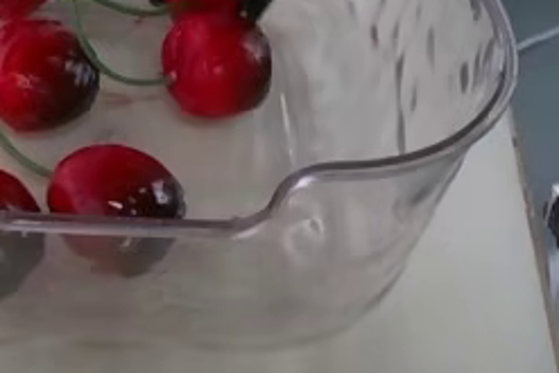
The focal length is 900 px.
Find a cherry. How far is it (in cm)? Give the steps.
Pixel: (216, 50)
Edge pixels: (164, 65), (270, 65)
Size in pixels = 270 − 164 = 106 px
Physical size ≈ 2.9 cm
Distance from the camera = focal length × physical size ÷ size in pixels = 900 × 2.9 ÷ 106 = 24.6 cm
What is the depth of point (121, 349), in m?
0.201
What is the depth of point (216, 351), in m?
0.204
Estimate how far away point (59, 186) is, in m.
0.205
